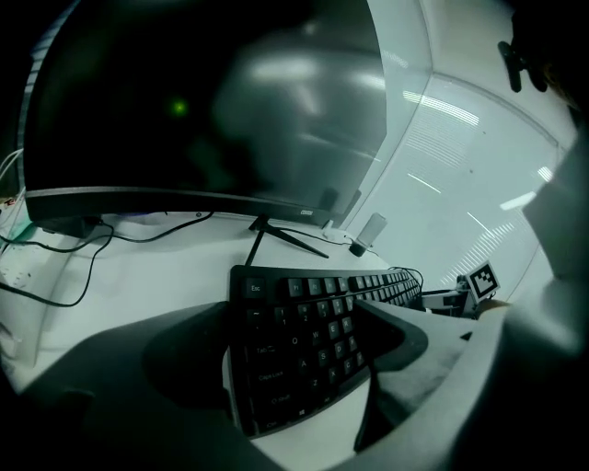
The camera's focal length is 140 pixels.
Tell me if the spot at pixel <209, 166> is farther away than the spot at pixel <202, 236>. Answer: No.
The spot at pixel <406, 234> is further than the spot at pixel <370, 119> by how much? Answer: Approximately 49.3 centimetres.
Estimate the camera's range to the spot at pixel <295, 161>. Answer: Approximately 15.6 centimetres.
